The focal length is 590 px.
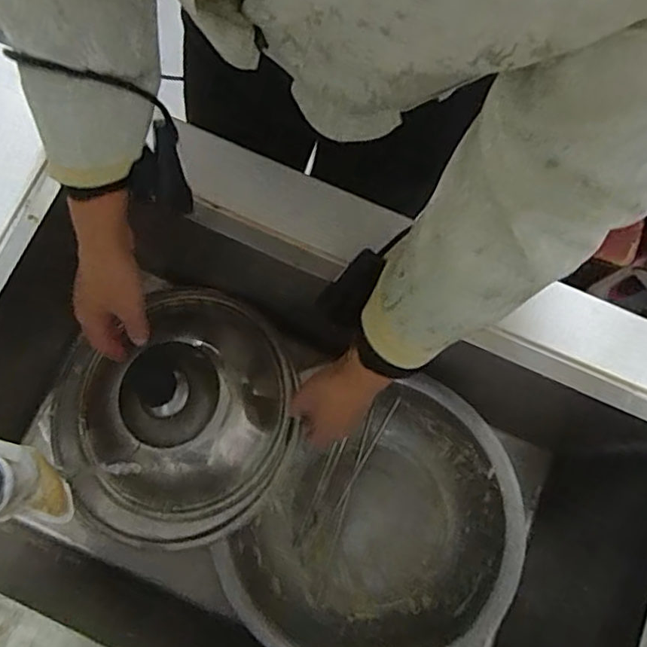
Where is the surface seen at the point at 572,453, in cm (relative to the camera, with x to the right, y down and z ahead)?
(27.3, 14.5, 69.8)

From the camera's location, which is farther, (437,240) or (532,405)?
(532,405)

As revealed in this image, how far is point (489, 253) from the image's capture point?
1.190ft

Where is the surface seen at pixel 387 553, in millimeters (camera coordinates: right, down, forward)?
(68, 254, 662)

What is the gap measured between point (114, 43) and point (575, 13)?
0.27 meters

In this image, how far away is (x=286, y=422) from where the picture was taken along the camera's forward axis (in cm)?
61.8

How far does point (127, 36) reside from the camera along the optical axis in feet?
1.23

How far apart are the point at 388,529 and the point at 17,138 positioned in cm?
56.0

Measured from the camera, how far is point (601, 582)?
576mm

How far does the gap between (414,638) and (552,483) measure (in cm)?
23.6

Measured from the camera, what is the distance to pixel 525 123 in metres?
0.31

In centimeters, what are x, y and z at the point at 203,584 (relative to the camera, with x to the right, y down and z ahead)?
(-13.4, 28.9, 63.8)

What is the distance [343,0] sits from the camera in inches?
11.48

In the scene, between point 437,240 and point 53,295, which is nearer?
point 437,240

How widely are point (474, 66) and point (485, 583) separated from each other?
46.5 centimetres

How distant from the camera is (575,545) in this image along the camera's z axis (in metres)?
0.63

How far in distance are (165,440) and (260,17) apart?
41.7cm

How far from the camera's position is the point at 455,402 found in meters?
0.65

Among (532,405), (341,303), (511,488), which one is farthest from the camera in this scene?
(532,405)

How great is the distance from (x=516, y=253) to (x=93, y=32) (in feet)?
0.93

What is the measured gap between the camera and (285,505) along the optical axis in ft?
2.24

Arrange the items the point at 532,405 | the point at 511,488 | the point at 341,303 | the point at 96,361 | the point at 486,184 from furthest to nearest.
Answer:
the point at 532,405, the point at 96,361, the point at 511,488, the point at 341,303, the point at 486,184

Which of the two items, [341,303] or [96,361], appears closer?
[341,303]
